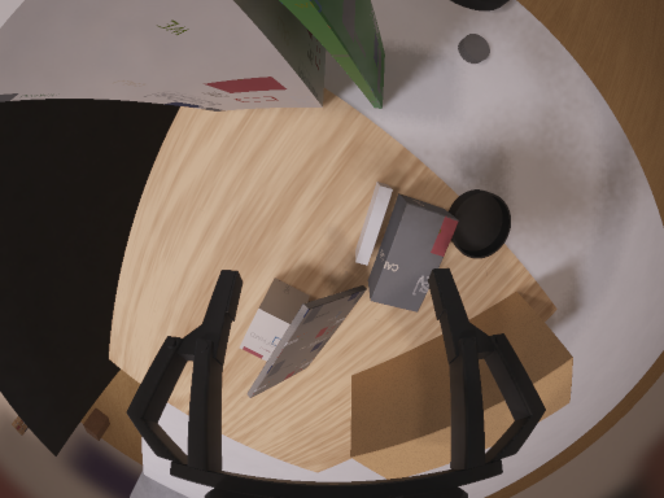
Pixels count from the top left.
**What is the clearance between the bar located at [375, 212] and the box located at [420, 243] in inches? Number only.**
0.4

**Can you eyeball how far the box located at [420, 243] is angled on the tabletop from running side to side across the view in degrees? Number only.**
75

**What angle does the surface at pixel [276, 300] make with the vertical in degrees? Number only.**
0

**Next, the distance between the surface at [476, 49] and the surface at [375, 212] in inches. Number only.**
6.1

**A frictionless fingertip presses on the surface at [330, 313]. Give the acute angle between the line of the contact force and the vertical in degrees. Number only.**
55

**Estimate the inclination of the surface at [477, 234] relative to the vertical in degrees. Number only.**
90

